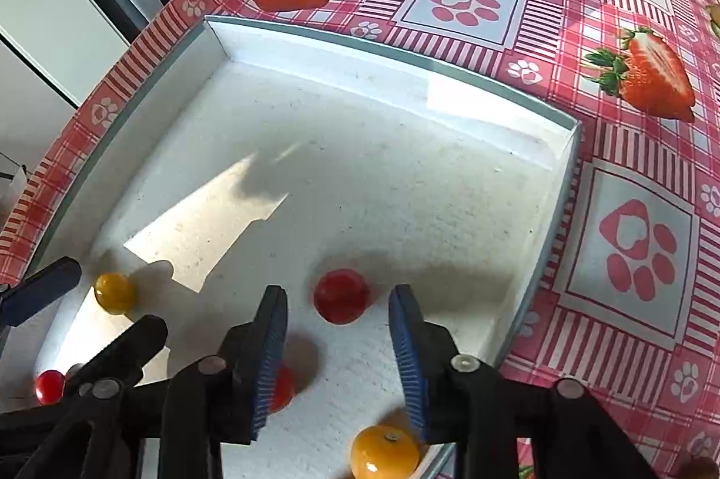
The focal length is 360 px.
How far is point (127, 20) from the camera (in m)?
0.935
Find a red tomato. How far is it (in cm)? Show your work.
Position in the image: (341, 294)
Endpoints: (321, 316), (361, 276)
Span in the image = sqrt((361 - 321)^2 + (316 - 276)^2) = 57 px
Physical span: about 2.1 cm
Depth = focal length * physical span / span in the image = 360 * 2.1 / 57 = 13.3 cm
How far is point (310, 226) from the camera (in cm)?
15.3
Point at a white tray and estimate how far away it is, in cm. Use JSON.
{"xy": [403, 63], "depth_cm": 14.5}
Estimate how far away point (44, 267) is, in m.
0.154
